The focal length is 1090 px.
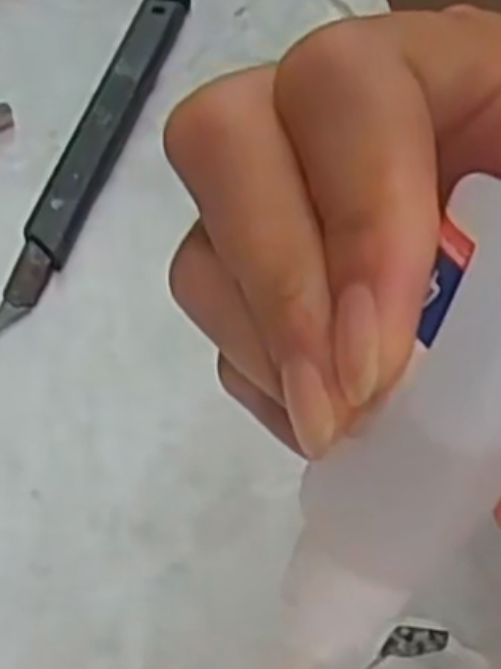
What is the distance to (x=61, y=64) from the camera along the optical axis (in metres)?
0.368

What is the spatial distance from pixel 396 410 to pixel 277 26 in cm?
27.8

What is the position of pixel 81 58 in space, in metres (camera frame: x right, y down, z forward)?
(-0.057, -0.093, 0.370)

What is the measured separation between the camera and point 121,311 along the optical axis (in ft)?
1.012

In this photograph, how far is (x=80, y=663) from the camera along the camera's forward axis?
0.836ft

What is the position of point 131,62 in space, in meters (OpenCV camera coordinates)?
(-0.039, -0.088, 0.358)

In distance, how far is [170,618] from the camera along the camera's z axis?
26.2 centimetres

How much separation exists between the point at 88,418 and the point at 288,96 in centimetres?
17.2

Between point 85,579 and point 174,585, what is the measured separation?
2.2 centimetres

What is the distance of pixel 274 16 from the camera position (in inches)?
15.05

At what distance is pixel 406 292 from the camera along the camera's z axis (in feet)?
0.423

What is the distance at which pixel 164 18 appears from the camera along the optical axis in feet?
1.215

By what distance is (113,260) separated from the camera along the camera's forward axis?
318mm

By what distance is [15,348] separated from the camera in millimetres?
302

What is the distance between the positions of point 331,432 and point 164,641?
13.9 centimetres

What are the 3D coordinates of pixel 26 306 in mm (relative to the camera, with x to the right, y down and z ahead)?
(-64, -8, 307)
